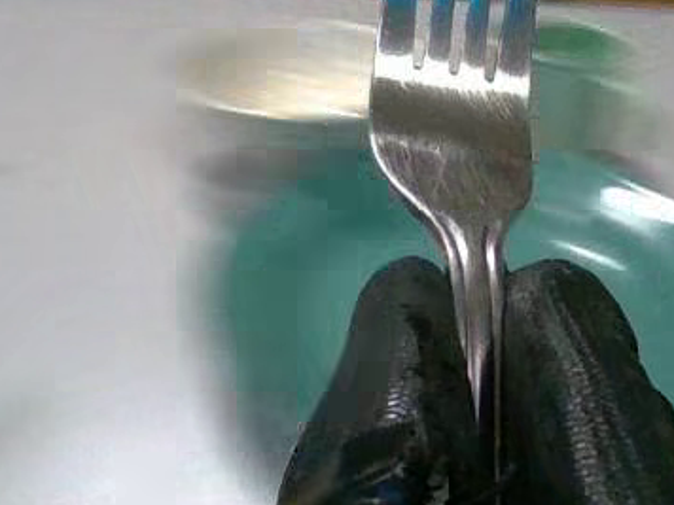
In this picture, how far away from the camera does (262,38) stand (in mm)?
467

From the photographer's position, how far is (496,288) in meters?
0.099

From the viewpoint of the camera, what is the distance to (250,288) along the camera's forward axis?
318 millimetres

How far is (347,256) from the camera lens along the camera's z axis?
359 millimetres

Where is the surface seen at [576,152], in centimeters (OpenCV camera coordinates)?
(12.8, -5.4, 39.9)

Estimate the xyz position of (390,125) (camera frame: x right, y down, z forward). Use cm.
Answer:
(0.9, -2.0, 12.0)

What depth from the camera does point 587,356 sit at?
2.76 inches

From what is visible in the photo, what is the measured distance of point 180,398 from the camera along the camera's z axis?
30.7 cm

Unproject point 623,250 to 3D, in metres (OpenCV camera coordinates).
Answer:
(0.136, -0.001, 0.352)

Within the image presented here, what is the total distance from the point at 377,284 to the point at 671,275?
28.1 cm

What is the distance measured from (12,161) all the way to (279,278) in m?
0.226

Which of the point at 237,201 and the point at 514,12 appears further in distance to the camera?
the point at 237,201

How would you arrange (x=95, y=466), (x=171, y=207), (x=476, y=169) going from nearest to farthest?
1. (x=476, y=169)
2. (x=95, y=466)
3. (x=171, y=207)

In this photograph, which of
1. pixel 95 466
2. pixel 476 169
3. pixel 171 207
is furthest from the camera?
pixel 171 207

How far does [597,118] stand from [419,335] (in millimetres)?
343

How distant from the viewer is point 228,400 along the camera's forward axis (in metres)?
0.305

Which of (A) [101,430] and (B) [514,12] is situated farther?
(A) [101,430]

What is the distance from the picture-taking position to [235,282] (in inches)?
12.40

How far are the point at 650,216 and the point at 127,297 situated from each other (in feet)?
0.812

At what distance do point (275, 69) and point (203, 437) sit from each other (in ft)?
0.834

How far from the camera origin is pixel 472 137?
120 millimetres

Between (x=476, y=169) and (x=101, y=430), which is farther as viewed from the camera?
(x=101, y=430)

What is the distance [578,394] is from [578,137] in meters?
0.352
